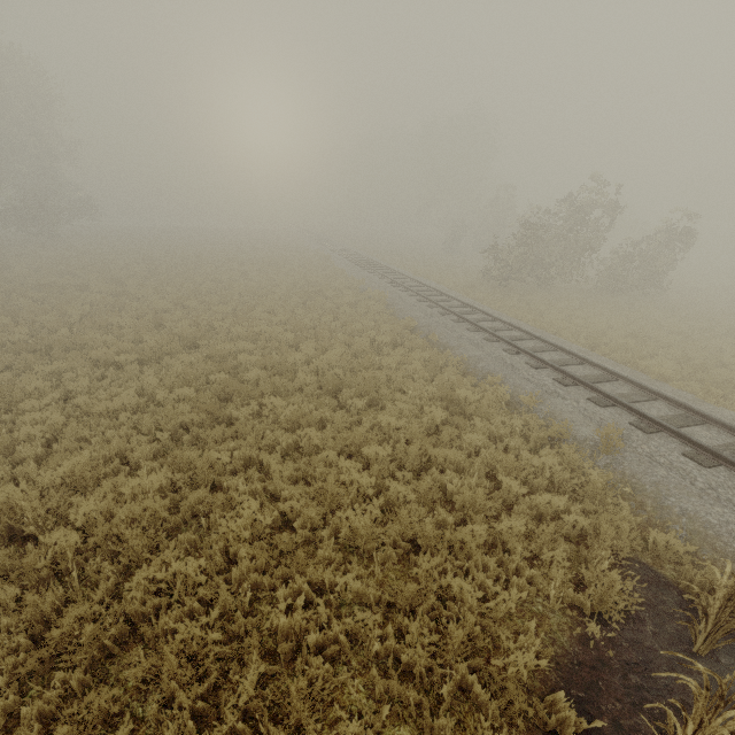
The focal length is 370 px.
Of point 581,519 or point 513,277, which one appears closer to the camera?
point 581,519

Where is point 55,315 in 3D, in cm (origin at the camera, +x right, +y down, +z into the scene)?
(-1220, -204, 1438)

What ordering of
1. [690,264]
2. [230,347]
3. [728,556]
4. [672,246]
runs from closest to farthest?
[728,556] → [230,347] → [672,246] → [690,264]

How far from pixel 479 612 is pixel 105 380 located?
415 inches

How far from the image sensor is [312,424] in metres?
8.56

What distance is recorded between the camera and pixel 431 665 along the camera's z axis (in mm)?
4367

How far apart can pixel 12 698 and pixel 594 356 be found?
15784 millimetres

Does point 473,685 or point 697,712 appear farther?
point 473,685

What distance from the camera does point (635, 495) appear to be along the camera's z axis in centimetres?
701

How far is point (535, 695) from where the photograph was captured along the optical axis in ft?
14.1

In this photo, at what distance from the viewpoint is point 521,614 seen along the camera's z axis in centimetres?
514

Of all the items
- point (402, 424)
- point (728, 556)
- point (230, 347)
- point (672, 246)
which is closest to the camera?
point (728, 556)

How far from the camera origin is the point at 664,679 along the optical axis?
14.9 feet

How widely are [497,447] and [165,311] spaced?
50.5ft

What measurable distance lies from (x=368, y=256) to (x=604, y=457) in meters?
29.8

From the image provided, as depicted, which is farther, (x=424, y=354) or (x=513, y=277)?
(x=513, y=277)

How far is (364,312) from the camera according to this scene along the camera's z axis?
18406mm

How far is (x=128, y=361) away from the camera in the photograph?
11234mm

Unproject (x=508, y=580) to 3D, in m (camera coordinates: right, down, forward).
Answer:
(2.15, 3.25, 5.61)

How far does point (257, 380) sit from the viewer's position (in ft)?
35.9
